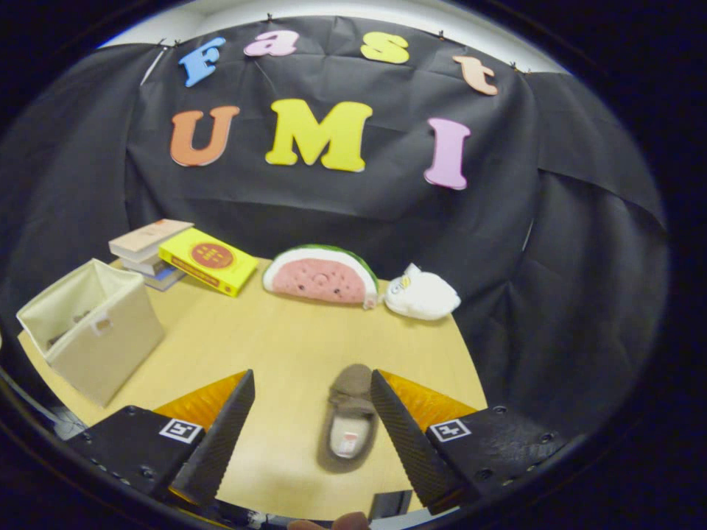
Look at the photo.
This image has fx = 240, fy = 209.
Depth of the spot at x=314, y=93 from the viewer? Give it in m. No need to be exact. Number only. 0.62
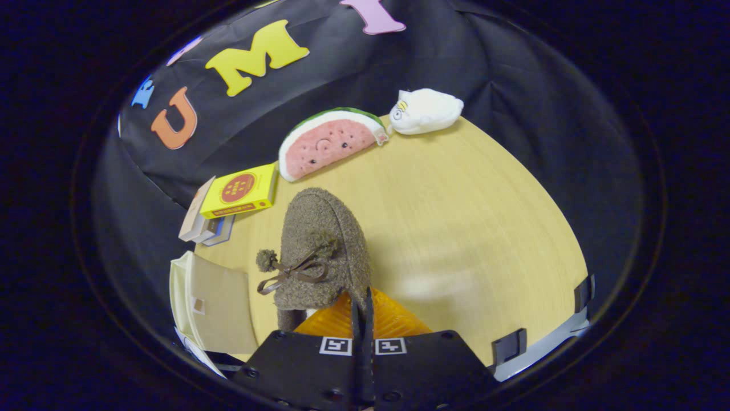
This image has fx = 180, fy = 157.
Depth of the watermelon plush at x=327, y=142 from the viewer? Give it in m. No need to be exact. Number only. 0.41
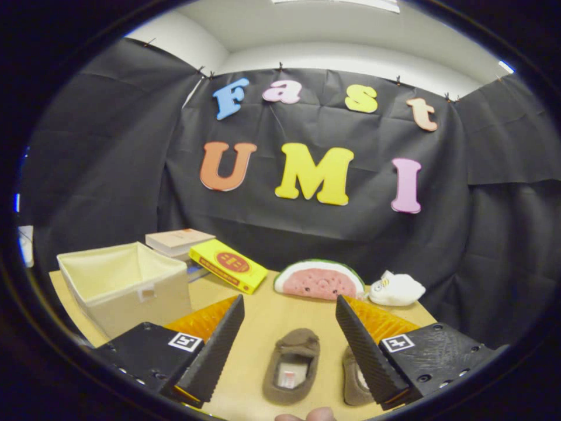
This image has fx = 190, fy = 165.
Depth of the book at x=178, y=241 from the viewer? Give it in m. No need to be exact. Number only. 0.65
